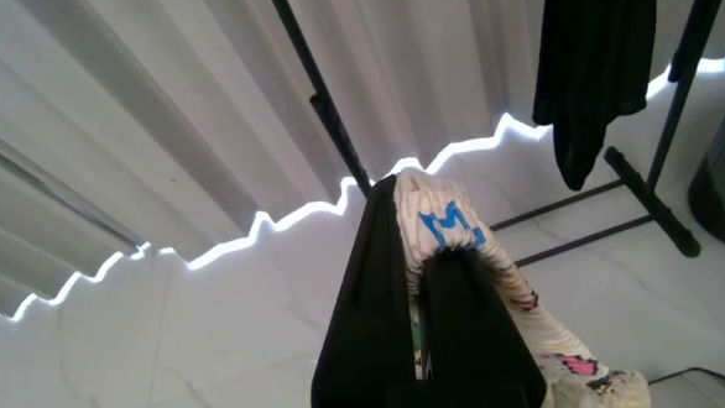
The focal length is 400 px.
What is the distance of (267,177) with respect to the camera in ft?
4.76

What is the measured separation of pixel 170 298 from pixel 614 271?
145.8 cm

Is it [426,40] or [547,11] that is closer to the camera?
[547,11]

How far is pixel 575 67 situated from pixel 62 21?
45.71 inches

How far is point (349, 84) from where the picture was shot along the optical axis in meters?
1.22

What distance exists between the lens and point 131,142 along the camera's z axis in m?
1.23

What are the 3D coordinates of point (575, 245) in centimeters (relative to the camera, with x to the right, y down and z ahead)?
(61.9, 12.0, 116.0)

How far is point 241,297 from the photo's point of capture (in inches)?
55.15

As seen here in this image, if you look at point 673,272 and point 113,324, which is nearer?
point 673,272

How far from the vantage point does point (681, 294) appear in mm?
1004

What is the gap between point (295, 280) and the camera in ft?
4.53

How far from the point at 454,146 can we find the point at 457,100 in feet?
0.69

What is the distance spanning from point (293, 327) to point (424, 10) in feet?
3.33

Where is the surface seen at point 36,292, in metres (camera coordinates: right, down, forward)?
(-1.339, 0.363, 1.646)

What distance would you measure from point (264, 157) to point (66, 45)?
0.61 metres

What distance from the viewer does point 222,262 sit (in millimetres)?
1505

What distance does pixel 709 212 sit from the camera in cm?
101.3

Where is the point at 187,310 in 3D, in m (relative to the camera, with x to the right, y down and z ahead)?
(-0.623, 0.379, 1.427)

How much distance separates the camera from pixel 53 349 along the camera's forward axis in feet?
4.88

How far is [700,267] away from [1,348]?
2.37 m

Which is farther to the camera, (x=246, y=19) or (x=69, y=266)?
(x=69, y=266)

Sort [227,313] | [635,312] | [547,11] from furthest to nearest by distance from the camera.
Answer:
[227,313]
[635,312]
[547,11]

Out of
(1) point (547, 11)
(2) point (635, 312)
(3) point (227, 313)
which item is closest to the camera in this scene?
(1) point (547, 11)
